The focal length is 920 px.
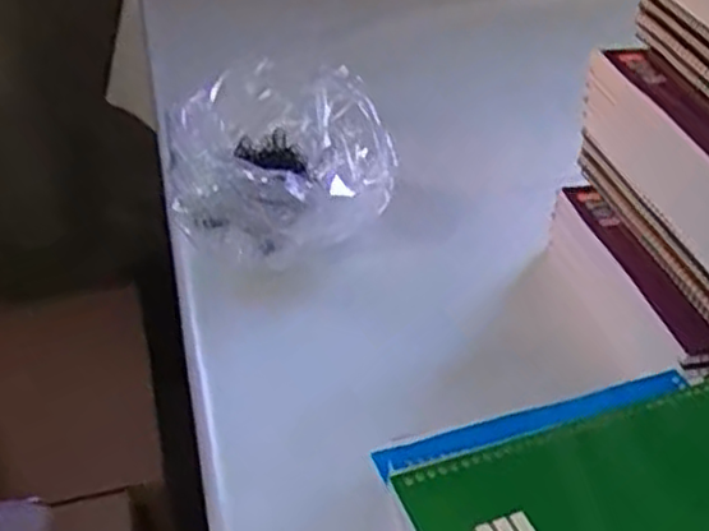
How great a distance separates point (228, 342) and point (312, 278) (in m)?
0.08

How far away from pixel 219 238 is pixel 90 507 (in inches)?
17.76

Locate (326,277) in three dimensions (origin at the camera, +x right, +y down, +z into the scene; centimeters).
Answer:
(-2.2, 1.0, 72.6)

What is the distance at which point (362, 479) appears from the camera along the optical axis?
53.3cm

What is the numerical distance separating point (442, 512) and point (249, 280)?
0.28 m

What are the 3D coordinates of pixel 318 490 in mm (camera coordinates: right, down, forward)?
(-21, 131, 536)

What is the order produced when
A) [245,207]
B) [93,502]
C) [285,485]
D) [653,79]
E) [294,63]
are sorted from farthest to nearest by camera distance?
[93,502] > [294,63] > [245,207] > [653,79] > [285,485]

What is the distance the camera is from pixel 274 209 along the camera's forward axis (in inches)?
27.60

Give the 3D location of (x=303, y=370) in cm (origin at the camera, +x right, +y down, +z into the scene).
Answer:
(-4.1, 8.5, 74.4)

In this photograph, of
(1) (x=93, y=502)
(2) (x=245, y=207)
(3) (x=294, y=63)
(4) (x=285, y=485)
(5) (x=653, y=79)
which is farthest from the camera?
(1) (x=93, y=502)

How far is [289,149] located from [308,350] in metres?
0.18

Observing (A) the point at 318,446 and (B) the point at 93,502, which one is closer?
(A) the point at 318,446

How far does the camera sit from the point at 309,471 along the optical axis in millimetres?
547

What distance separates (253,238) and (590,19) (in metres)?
0.67

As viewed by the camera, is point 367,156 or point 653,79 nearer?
point 653,79

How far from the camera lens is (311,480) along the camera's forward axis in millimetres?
542

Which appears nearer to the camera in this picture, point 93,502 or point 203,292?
point 203,292

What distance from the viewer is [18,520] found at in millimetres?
936

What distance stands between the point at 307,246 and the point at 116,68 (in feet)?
2.37

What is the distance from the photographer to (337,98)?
0.73 m

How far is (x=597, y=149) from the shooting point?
676 millimetres

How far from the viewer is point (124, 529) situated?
3.235 feet

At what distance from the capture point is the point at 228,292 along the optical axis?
69.5 centimetres
